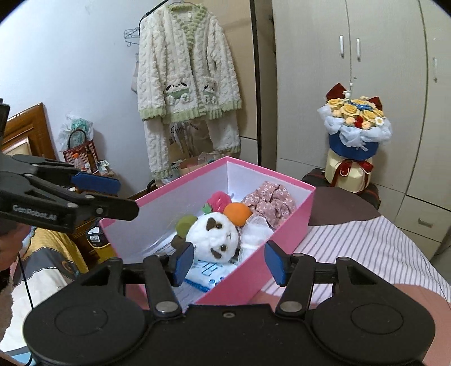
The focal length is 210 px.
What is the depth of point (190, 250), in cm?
12.1
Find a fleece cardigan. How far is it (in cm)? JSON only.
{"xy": [187, 75], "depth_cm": 86.9}
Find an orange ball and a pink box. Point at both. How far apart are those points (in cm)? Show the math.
Orange ball: pixel (237, 212), depth ≈ 33.1 cm
Pink box: pixel (135, 239), depth ≈ 33.6 cm
Difference in the image plane ≈ 18.1 cm
Depth difference = 33.6 - 33.1 = 0.5 cm
Distance = √(difference in the image plane² + depth difference²) = √(18.1² + 0.5²) = 18.1 cm
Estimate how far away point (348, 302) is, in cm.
5.4
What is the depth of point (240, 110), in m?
1.205
